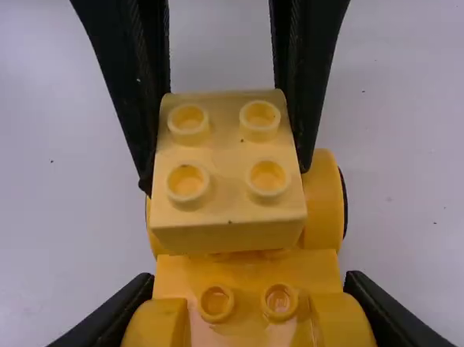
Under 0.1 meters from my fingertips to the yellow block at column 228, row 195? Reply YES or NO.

YES

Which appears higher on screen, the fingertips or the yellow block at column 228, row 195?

the yellow block at column 228, row 195

